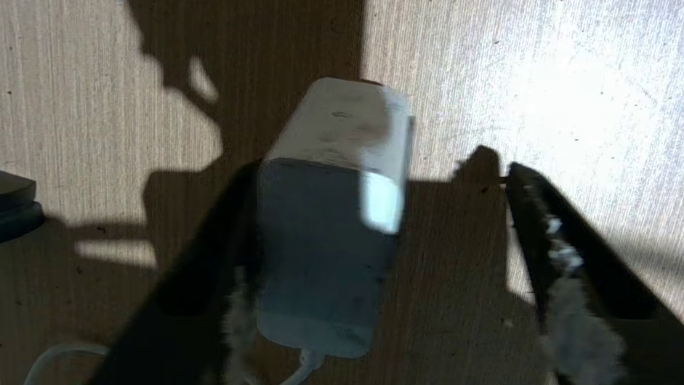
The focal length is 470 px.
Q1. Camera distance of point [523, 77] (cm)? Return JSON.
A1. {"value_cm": 14.0}

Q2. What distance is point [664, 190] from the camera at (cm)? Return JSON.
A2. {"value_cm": 14.3}

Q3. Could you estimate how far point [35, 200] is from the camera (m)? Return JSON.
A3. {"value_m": 0.173}

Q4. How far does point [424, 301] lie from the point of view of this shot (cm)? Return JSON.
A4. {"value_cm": 16.2}

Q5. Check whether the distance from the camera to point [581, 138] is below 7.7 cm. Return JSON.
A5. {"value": false}

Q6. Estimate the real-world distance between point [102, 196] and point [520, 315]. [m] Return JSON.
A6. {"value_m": 0.151}

